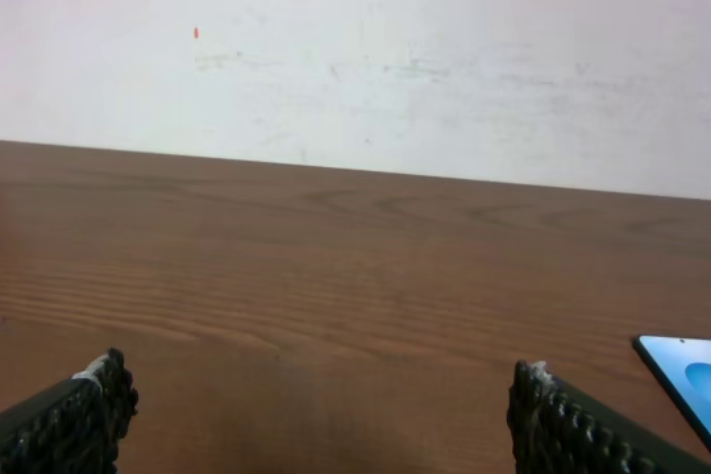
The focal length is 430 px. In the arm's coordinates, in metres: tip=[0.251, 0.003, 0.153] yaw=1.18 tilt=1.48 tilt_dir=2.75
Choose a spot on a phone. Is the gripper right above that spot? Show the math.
Phone: pixel (694, 364)
Where the gripper would land: below the picture
Error right in the picture ≈ 0.290 m
Error up in the picture ≈ 0.162 m
Picture right, in the arm's axes = (cos(yaw), sin(yaw)) = (cos(1.18), sin(1.18)) = (0.381, 0.925)
Picture up, in the arm's axes = (-sin(yaw), cos(yaw)) = (-0.925, 0.381)
Move = error right · picture right + error up · picture up = 0.290 · (0.381, 0.925) + 0.162 · (-0.925, 0.381) = (-0.039, 0.330) m
New position = tip + move = (0.251, 0.003) + (-0.039, 0.330) = (0.212, 0.333) m
Length of the move = √((-0.039)² + 0.330²) = 0.332 m
Lined up (within 0.02 m)? 0.332 ≥ 0.02, so no
